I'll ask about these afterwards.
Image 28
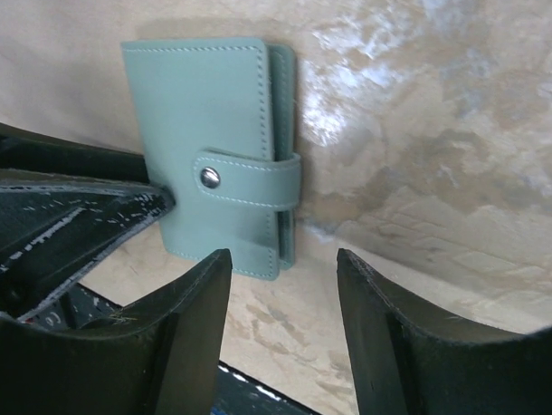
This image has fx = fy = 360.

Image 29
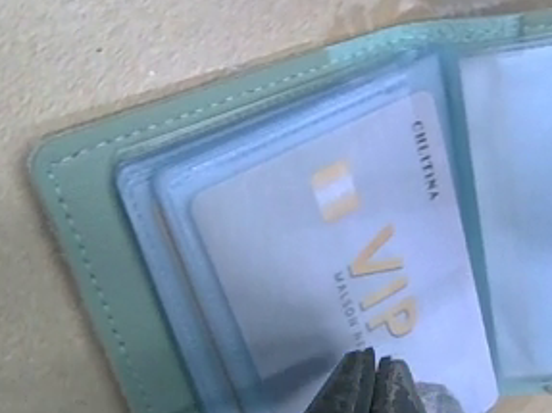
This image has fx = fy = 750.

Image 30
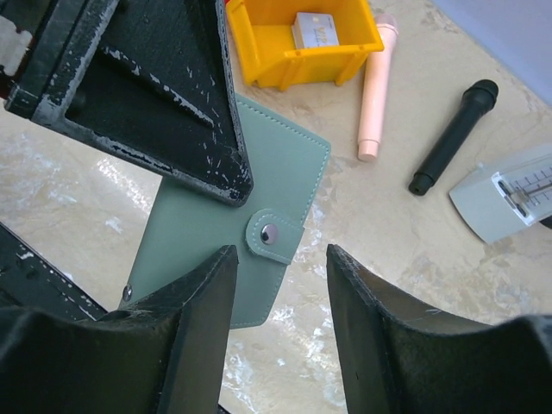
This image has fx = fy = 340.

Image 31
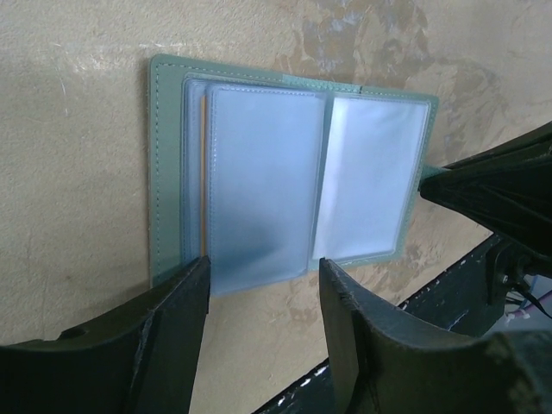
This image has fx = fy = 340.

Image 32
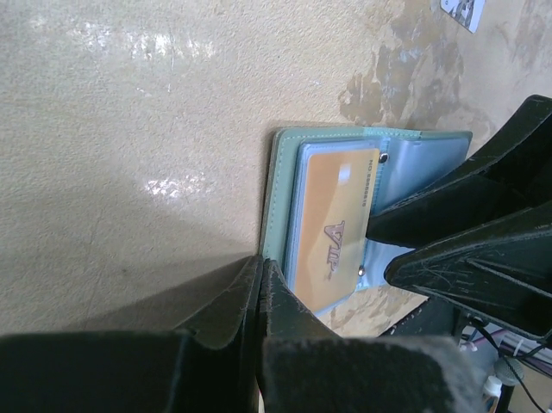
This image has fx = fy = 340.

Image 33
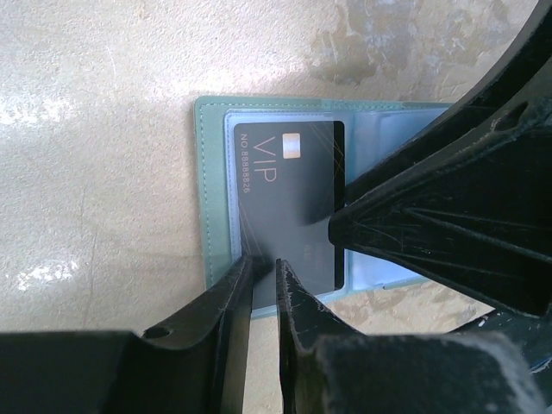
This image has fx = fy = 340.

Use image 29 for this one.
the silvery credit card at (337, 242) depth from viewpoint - 151 millimeters
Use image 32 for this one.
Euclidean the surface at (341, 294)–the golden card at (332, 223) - 51 millimeters
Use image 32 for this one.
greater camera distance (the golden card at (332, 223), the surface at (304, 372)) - the golden card at (332, 223)
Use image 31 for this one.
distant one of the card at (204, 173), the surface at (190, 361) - the card at (204, 173)
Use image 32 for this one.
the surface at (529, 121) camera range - 179 millimeters
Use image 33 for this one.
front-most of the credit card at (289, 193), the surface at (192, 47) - the surface at (192, 47)
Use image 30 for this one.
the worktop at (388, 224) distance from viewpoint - 456 millimeters
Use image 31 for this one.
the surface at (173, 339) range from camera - 95 millimeters
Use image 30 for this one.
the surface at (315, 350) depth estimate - 389 millimeters
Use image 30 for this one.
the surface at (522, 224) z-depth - 431 millimeters
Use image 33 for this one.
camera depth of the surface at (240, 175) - 148 millimeters
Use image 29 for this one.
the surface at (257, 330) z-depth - 149 millimeters
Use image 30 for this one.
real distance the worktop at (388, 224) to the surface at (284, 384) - 238 millimeters
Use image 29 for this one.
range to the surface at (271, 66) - 147 millimeters
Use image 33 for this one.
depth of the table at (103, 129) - 132 millimeters
